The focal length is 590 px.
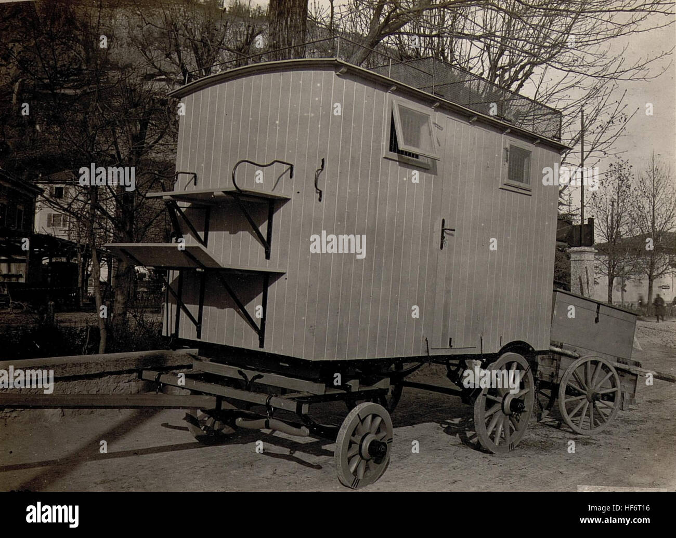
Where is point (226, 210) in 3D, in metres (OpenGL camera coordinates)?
(-1.21, 0.64, -6.45)

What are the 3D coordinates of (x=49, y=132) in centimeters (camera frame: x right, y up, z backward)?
(-544, 258, -1112)

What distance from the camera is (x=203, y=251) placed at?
17.8 feet

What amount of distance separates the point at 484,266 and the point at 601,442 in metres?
3.14

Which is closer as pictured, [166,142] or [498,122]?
[498,122]

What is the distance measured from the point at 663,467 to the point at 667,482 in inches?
24.1

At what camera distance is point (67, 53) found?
11547mm

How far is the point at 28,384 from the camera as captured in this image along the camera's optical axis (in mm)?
7785

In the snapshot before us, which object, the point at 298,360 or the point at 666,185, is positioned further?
the point at 666,185

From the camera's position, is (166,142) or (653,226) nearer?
(166,142)

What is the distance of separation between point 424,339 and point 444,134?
242 centimetres

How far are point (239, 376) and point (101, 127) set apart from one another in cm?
640

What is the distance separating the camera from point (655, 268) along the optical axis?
76.7 feet

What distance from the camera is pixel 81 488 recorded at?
5695 millimetres

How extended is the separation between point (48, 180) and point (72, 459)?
7.92m

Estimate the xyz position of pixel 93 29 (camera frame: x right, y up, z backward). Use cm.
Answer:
(-475, 465, -1147)

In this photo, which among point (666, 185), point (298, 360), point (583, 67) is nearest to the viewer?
point (298, 360)

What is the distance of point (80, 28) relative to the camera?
11.5m

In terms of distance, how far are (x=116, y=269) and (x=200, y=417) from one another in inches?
209

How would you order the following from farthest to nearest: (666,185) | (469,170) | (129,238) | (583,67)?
(666,185) > (583,67) > (129,238) > (469,170)

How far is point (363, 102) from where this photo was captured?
5945 millimetres

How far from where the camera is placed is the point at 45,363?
7.86 metres

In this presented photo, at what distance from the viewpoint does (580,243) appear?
18531mm
